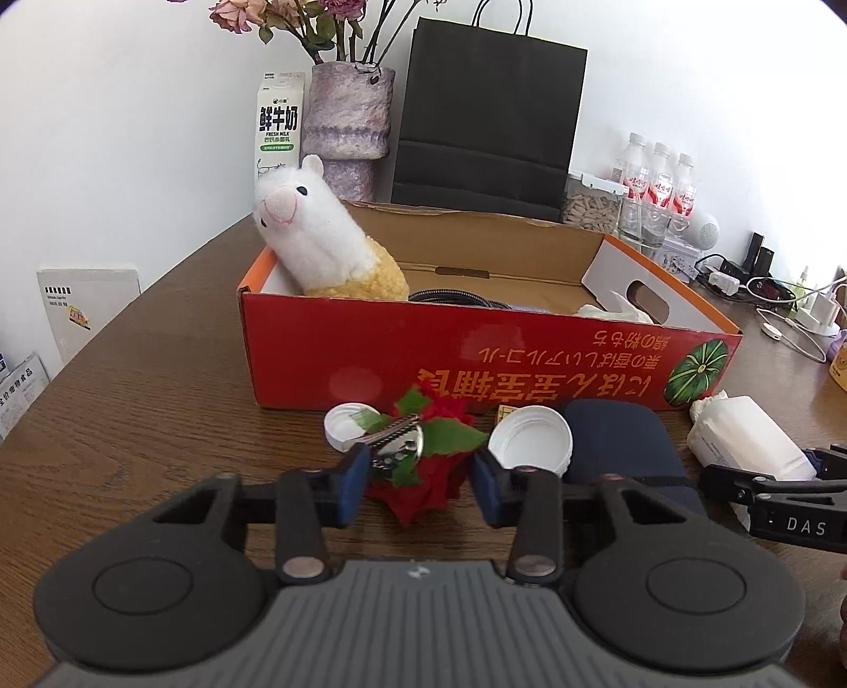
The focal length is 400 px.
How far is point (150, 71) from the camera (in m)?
0.483
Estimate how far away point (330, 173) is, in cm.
53.5
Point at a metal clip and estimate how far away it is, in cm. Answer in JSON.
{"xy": [405, 440], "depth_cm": 14.2}
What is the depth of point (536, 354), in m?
0.203
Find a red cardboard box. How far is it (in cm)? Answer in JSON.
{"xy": [371, 360], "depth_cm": 19.5}
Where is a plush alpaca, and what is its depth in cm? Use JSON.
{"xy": [313, 238], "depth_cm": 20.2}
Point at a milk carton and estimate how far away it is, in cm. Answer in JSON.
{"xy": [278, 119], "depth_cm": 49.3}
